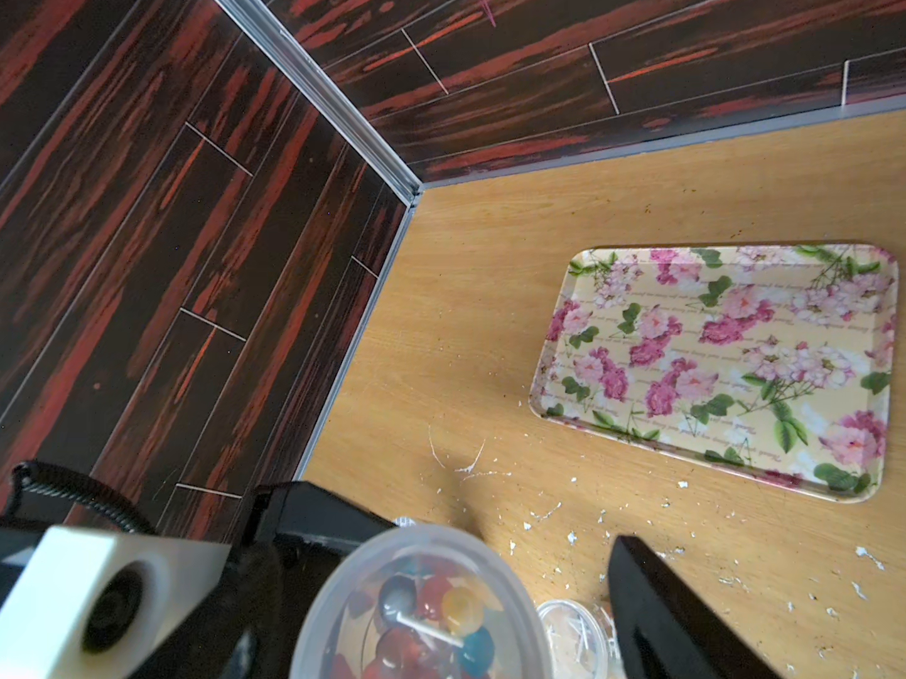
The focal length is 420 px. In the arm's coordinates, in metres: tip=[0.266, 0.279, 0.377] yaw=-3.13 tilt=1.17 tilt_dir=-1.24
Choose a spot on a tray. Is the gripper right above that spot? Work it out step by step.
Tray: at (727, 368)
Going straight down, the gripper lands at: (708, 619)
Offset right in the picture ≈ 0.075 m
Offset up in the picture ≈ 0.186 m
Picture right, in the arm's axes = (cos(yaw), sin(yaw)) = (cos(-3.13), sin(-3.13)) = (-1.000, -0.012)
Picture up, in the arm's axes = (-sin(yaw), cos(yaw)) = (0.012, -1.000)
Move = offset right × picture right + offset up × picture up = 0.075 × (-1.000, -0.012) + 0.186 × (0.012, -1.000) = (-0.073, -0.187) m
Goal = tip + move = (0.266, 0.279) + (-0.073, -0.187) = (0.193, 0.092) m
Length of the move = √((-0.073)² + (-0.187)²) = 0.201 m
Lined up (within 0.02 m)? 0.201 ≥ 0.02, so no
